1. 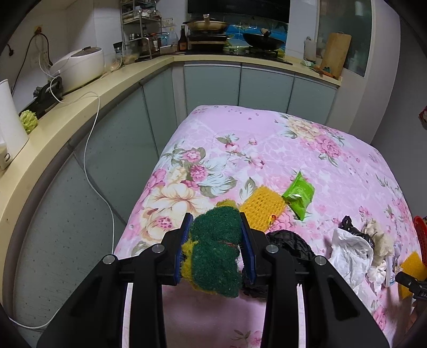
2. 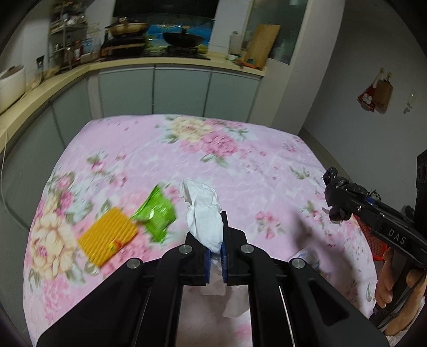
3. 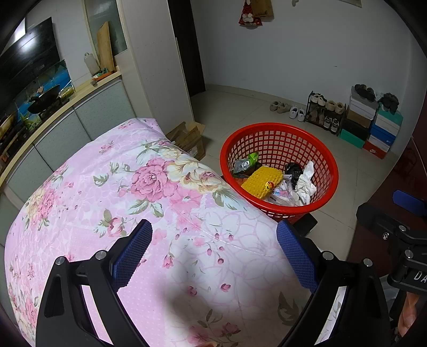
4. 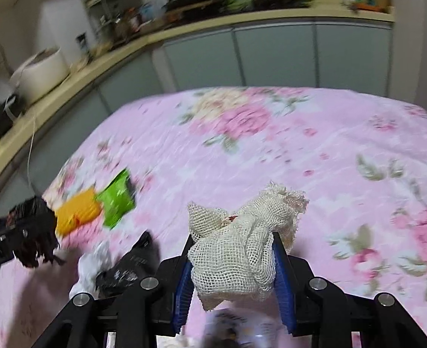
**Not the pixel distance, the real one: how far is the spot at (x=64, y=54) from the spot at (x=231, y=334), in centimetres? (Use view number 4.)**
roughly 130.8 cm

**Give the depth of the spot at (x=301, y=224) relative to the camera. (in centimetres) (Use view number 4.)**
The depth is 19.7 cm.

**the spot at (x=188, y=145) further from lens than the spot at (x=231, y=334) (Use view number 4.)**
yes

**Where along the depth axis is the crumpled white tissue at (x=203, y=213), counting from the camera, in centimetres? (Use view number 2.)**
Estimated at 9.9 cm.

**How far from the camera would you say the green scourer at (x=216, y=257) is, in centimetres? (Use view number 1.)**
Estimated at 7.7 cm.

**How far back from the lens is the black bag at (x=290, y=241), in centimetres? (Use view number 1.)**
Its depth is about 13.7 cm.

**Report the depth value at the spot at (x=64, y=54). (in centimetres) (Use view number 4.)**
That's 88.8 cm.

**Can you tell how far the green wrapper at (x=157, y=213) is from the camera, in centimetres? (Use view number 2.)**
The green wrapper at (x=157, y=213) sits about 19.2 cm away.

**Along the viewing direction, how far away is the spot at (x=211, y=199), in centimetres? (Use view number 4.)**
That's 24.9 cm.

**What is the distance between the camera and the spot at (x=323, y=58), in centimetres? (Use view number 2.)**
Around 67.0 cm.

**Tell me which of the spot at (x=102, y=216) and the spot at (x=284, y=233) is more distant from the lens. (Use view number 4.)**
The spot at (x=102, y=216) is farther.

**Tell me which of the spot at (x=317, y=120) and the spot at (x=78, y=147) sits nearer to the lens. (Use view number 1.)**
That's the spot at (x=78, y=147).

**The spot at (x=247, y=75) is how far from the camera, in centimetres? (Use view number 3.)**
The depth is 172.6 cm.

